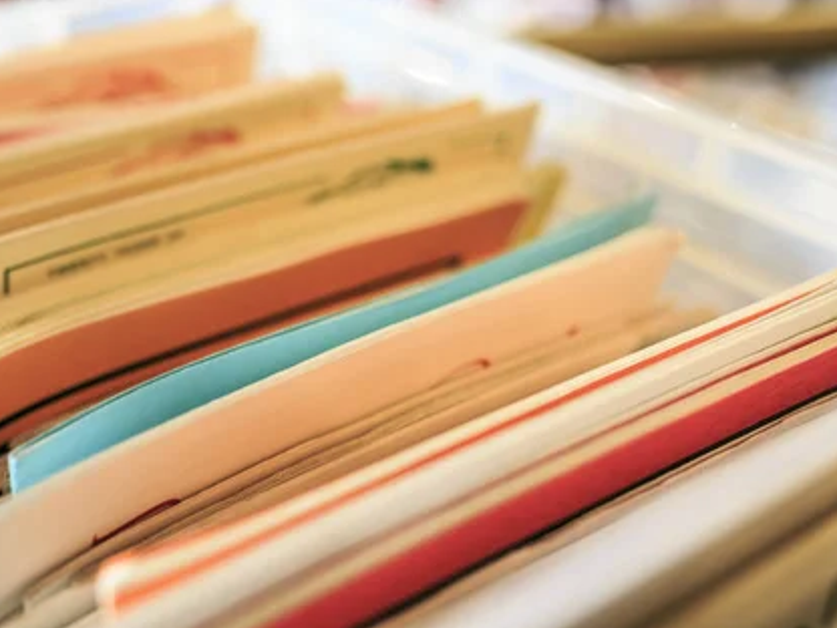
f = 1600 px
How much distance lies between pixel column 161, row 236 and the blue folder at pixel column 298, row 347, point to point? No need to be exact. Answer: 7 cm
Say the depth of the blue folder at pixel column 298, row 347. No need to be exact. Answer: 42 cm
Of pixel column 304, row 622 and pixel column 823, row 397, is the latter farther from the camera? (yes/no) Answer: yes
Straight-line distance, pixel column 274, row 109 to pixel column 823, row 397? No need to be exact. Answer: 21 cm
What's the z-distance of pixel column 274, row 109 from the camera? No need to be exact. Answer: 54 cm
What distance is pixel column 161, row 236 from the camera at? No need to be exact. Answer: 47 cm
